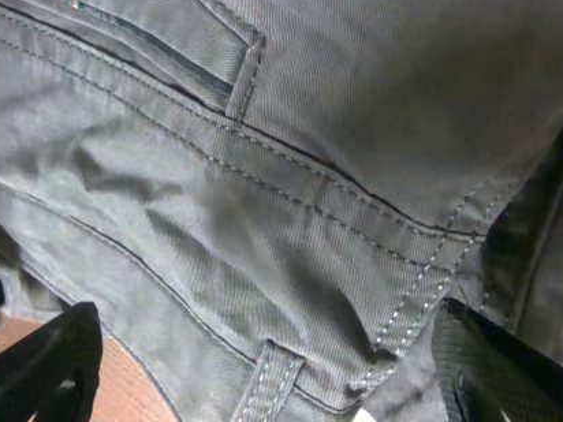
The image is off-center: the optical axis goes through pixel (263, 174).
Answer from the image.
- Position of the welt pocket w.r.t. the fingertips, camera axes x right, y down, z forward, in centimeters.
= (-3.2, -7.6, 2.1)
